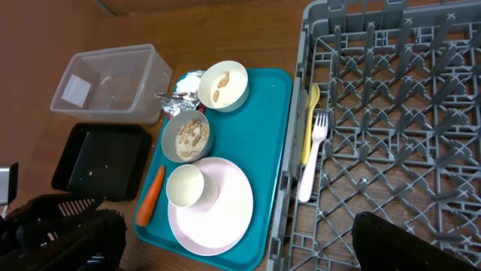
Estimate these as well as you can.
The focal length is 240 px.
- the teal tray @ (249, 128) fingertip range: 0.430 meters
- hand-frame displacement to the pink plate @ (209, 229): Left 0.058 meters, down 0.295 meters, forward 0.284 meters
